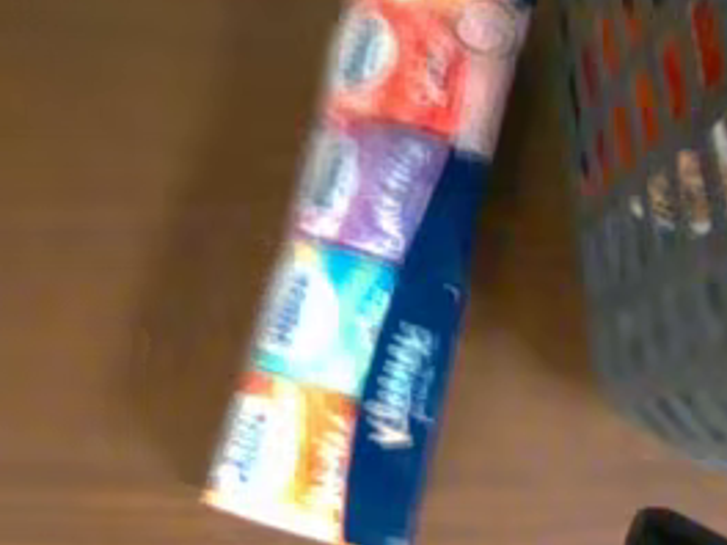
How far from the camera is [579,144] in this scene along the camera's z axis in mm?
395

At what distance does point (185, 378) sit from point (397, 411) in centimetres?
10.2

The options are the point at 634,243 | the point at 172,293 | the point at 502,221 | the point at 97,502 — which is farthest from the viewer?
the point at 502,221

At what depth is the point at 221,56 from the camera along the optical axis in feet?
1.390

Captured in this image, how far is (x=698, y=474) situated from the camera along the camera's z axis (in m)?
0.411

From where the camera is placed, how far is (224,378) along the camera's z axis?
15.30 inches

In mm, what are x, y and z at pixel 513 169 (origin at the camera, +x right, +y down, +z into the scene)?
(65, -47, 431)

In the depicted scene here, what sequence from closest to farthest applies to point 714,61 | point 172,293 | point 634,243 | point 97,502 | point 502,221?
1. point 714,61
2. point 634,243
3. point 97,502
4. point 172,293
5. point 502,221

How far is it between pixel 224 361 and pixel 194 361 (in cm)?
1.3

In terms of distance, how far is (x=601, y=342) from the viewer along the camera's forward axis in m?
0.387

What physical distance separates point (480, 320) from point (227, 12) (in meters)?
0.188

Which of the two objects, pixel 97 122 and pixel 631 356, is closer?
pixel 631 356

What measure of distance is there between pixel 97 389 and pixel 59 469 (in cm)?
3.8

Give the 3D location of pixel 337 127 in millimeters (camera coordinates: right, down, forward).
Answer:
(-12, -57, 361)

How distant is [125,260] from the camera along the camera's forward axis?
39.4 centimetres

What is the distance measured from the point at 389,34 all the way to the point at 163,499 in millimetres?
214

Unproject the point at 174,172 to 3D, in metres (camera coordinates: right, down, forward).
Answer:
(-0.088, -0.047, 0.407)

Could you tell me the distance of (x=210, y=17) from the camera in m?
0.427

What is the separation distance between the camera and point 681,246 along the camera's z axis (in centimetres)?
29.8

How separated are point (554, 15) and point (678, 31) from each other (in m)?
0.170

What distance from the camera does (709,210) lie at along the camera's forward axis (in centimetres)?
27.9

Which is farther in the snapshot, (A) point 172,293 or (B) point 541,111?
(B) point 541,111

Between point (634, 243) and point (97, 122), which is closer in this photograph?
point (634, 243)
